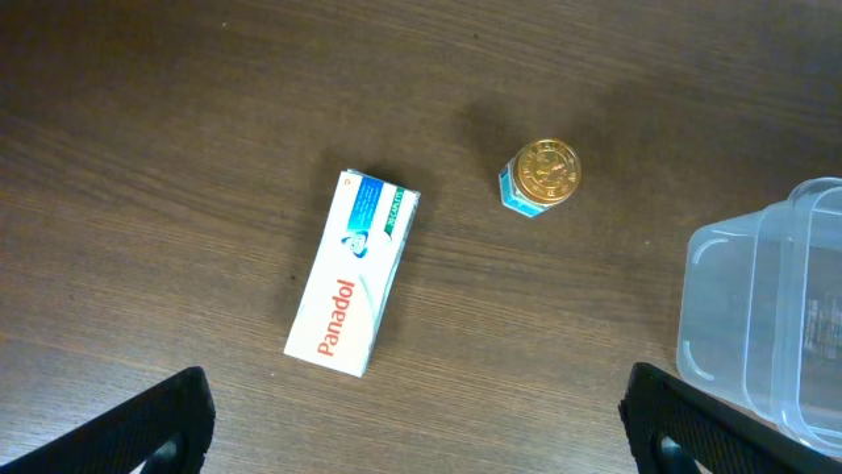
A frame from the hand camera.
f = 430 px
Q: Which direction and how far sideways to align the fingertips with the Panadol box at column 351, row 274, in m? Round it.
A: 0.04 m to the left.
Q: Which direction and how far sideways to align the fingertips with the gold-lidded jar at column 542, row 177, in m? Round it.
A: 0.07 m to the right.
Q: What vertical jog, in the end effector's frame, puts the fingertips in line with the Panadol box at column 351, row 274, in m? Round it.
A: You'd move 0.06 m down.
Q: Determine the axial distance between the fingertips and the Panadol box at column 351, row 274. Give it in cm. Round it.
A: About 16 cm along the axis.
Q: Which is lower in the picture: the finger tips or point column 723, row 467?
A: Point column 723, row 467 is lower in the picture.
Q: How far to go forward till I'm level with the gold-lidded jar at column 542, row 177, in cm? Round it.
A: 17 cm or so.
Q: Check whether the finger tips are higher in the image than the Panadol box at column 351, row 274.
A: No.
